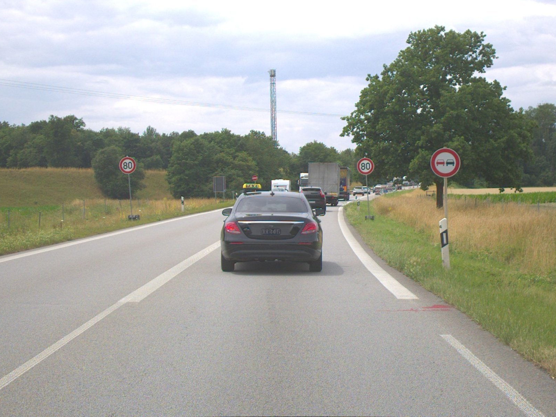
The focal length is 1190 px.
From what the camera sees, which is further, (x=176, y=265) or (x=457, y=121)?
(x=457, y=121)

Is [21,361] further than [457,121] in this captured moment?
No

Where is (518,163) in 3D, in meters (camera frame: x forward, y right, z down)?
(73.80, 14.96, -2.75)

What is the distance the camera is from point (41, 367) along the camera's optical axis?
10.0 metres

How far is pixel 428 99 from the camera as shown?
7270cm

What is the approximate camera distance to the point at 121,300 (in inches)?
618

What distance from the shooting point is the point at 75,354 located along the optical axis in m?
10.7

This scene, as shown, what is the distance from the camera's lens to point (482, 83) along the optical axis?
73.0m

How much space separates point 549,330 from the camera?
11.7m

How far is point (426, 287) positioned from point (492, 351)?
7.05m

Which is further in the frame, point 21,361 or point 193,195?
point 193,195

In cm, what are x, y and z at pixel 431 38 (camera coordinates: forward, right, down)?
(7605, 981, -1078)

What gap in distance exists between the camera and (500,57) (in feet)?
251

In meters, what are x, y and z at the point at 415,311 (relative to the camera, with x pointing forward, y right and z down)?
(14.46, 1.66, 1.24)

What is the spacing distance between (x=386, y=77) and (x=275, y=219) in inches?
2184

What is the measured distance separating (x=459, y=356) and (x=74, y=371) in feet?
11.3

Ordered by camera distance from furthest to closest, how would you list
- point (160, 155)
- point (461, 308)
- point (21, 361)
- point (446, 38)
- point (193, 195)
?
point (446, 38) > point (193, 195) > point (160, 155) > point (461, 308) > point (21, 361)

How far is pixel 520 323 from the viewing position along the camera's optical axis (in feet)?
38.5

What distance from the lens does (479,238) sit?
34.9m

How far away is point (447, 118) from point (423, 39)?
6399 mm

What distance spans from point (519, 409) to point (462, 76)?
68.5 meters

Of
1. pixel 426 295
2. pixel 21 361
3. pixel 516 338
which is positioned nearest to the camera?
pixel 21 361

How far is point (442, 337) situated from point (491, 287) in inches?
180
